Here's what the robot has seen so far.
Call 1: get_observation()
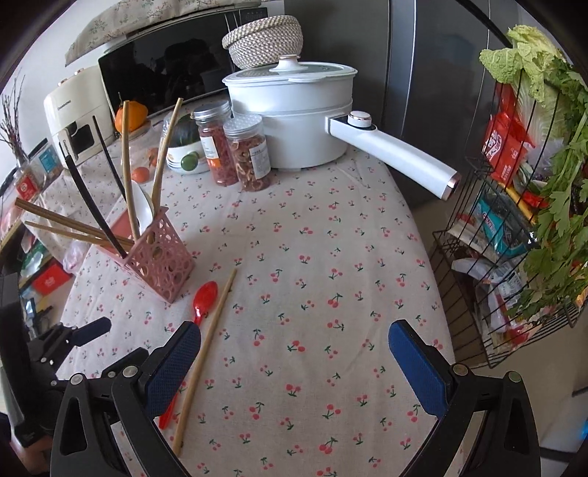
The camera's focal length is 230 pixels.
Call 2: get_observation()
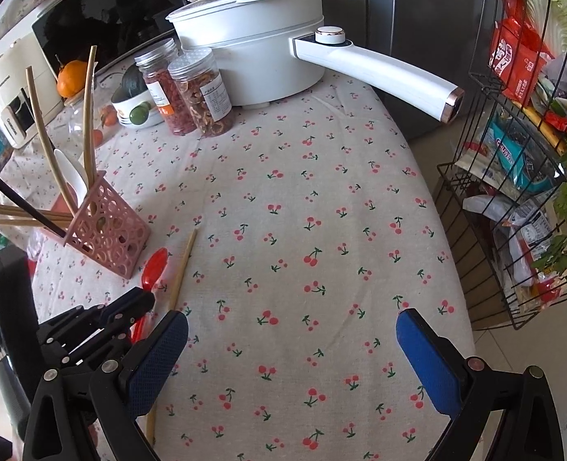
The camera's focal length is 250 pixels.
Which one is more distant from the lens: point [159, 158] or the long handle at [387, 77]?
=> That would be point [159, 158].
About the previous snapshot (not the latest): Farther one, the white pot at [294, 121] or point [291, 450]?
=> The white pot at [294, 121] is the farther one.
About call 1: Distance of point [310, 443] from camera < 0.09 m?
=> no
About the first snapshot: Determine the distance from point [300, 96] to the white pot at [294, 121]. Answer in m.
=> They're about 0.043 m apart.
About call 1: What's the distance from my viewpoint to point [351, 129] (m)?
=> Approximately 0.273 m.
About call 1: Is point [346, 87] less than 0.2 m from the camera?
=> no
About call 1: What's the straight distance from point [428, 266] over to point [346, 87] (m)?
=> They're about 0.295 m apart.
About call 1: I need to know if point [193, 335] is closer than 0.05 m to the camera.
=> no
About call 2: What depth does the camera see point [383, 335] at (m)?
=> That's 0.172 m.
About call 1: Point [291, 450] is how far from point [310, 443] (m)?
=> roughly 0.019 m
